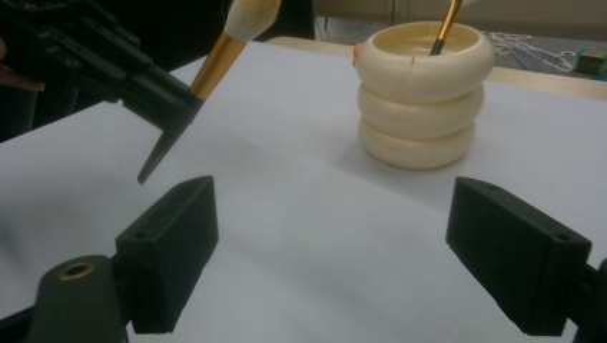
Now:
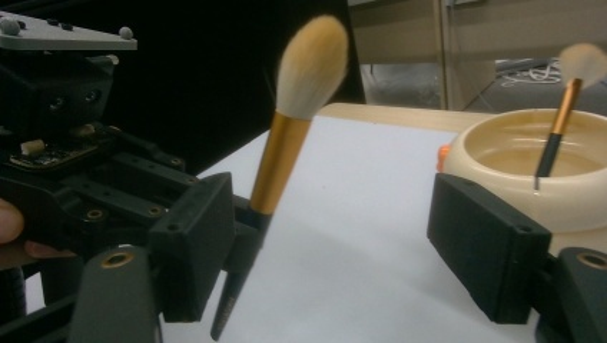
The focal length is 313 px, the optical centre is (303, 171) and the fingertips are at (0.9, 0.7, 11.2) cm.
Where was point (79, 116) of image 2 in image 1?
out of view
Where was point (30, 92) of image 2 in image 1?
out of view
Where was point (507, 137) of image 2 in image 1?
[409, 47]
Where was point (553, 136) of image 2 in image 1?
[438, 41]
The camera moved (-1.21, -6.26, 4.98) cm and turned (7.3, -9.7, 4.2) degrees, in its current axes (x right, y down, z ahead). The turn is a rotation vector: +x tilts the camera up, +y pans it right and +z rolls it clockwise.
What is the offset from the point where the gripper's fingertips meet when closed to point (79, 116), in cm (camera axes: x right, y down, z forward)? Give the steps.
In image 1: out of view, so can't triangulate
Depth ≈ 15.8 cm
Right of the camera ≈ -11.5 cm
Down from the camera ≈ -2.8 cm
From the fingertips = (right, down, depth) - fingertips = (-11.5, -2.8, 15.8) - (0.9, 0.7, 11.2) = (-12.4, -3.5, 4.6) cm
Between the fingers? no
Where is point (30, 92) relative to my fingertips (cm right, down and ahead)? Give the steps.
In image 1: out of view, so can't triangulate
Depth ≈ 12.8 cm
Right of the camera ≈ -11.3 cm
Down from the camera ≈ -3.3 cm
From the fingertips = (right, down, depth) - fingertips = (-11.3, -3.3, 12.8) - (0.9, 0.7, 11.2) = (-12.2, -4.0, 1.6) cm
Between the fingers? no
